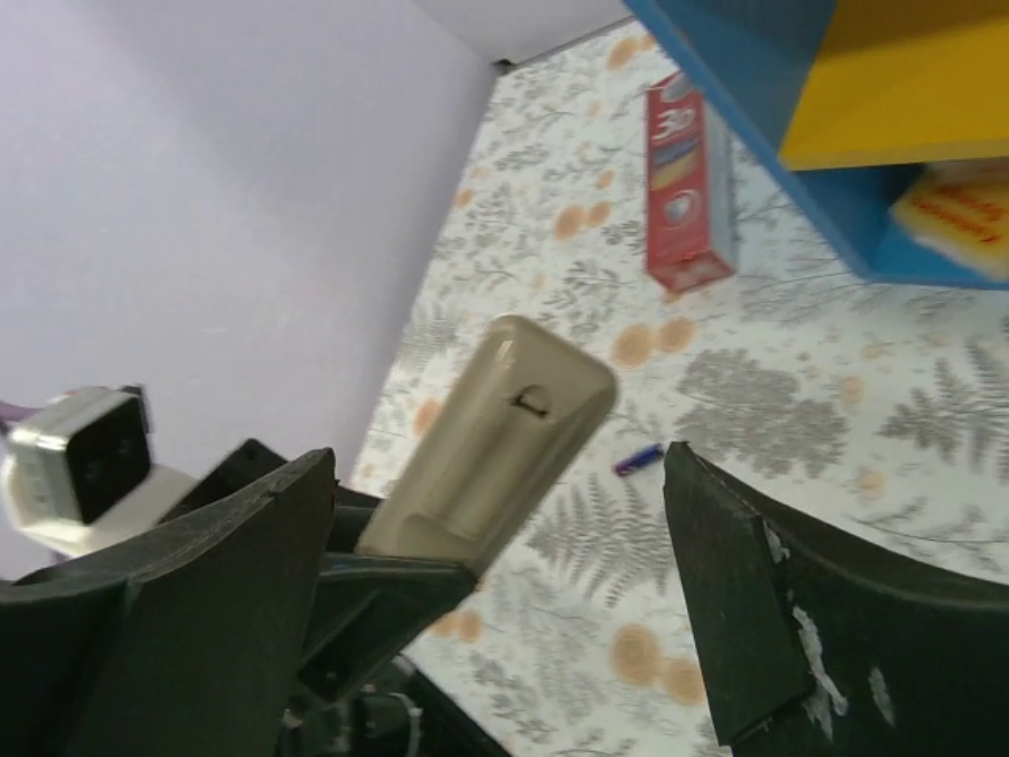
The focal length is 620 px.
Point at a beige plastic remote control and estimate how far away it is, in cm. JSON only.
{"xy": [530, 398], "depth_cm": 20.1}
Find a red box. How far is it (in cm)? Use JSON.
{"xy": [688, 240], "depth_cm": 45.6}
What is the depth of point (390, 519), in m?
0.23
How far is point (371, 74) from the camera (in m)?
0.78
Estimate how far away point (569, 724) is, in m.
0.44
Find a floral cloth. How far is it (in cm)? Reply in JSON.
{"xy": [848, 395], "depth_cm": 37.8}
